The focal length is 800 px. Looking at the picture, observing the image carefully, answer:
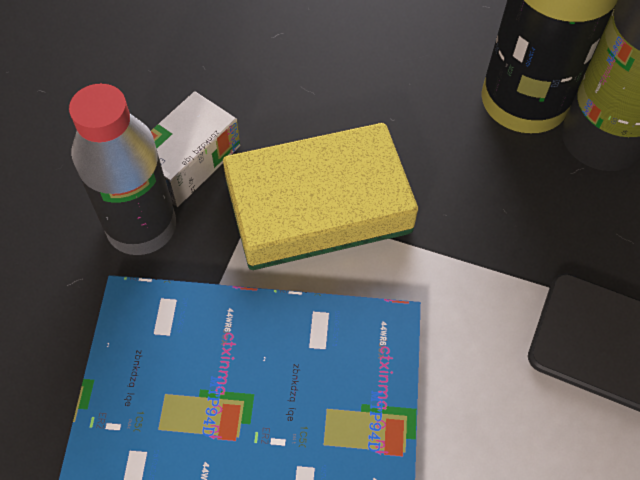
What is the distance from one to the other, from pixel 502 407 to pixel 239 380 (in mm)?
158

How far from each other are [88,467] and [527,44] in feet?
1.21

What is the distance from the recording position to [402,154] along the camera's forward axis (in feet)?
1.88

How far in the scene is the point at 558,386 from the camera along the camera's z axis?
1.605 feet

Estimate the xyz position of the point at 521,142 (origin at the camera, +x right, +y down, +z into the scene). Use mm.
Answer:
(145, -70, 580)

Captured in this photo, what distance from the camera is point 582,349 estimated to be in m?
0.49

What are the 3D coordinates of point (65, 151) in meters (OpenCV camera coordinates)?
(-0.181, -0.063, 0.572)

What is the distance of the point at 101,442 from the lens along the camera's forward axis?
1.501 ft

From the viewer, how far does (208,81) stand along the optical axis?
1.984ft

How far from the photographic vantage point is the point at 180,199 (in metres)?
0.55

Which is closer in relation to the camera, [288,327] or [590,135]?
[288,327]

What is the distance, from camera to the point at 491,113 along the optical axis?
0.59 metres

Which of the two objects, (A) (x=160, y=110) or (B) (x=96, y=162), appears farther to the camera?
(A) (x=160, y=110)

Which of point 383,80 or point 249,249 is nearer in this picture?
point 249,249

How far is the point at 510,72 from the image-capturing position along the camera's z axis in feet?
1.78

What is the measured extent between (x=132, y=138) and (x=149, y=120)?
142 millimetres

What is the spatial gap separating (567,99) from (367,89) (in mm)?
144

